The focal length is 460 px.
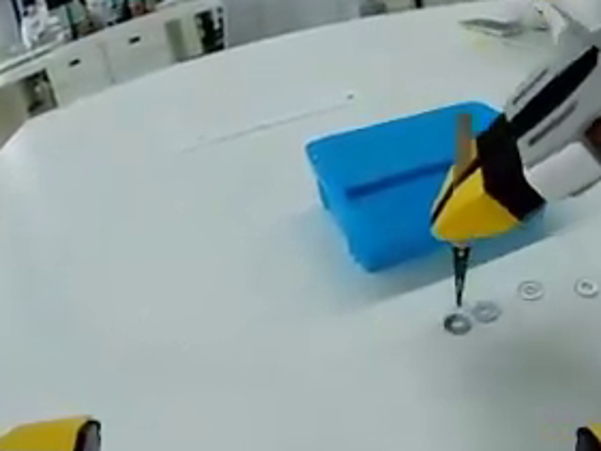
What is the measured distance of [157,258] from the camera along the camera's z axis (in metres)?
0.377

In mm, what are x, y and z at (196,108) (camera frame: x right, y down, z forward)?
(-169, -185, 695)

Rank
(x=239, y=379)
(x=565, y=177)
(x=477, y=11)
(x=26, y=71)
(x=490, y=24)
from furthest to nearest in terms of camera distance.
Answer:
(x=26, y=71) > (x=477, y=11) > (x=490, y=24) > (x=239, y=379) > (x=565, y=177)

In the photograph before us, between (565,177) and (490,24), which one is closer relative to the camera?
(565,177)

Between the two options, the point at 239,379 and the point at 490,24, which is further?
the point at 490,24

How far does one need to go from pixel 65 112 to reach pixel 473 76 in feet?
2.800

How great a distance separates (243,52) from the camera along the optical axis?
0.965 m

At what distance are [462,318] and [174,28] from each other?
2.958 meters

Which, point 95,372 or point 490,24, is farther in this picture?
point 490,24

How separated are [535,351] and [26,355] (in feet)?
1.192

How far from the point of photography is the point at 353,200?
0.378 m

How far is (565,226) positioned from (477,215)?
0.152m

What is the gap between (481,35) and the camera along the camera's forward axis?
0.762 meters

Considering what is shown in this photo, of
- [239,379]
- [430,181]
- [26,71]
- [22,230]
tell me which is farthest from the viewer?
[26,71]

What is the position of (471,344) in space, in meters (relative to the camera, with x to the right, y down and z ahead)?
(0.097, 0.070, 0.242)

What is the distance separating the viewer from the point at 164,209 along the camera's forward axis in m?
0.447

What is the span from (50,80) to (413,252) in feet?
8.859

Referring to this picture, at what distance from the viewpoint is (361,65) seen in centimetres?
71.0

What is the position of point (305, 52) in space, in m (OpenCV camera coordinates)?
(0.007, -0.337, 0.842)

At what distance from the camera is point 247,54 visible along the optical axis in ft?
3.050

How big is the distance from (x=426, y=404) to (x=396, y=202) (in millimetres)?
185

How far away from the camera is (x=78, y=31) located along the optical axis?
4.406 m

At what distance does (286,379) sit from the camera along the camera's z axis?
0.831 ft
